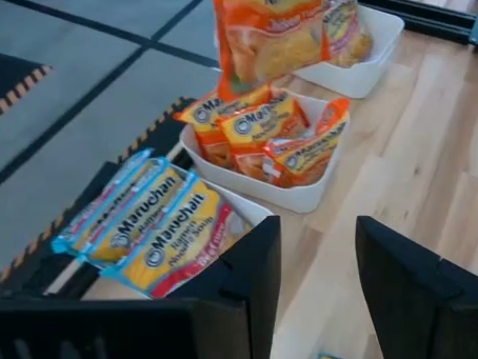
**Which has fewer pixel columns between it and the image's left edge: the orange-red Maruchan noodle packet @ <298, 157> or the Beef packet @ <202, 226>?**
the Beef packet

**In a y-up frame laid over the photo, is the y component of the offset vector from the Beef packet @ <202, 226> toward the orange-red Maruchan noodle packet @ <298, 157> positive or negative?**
positive

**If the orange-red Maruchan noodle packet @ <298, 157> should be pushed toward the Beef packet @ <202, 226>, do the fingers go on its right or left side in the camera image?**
right

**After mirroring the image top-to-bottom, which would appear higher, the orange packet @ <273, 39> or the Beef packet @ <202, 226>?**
the Beef packet

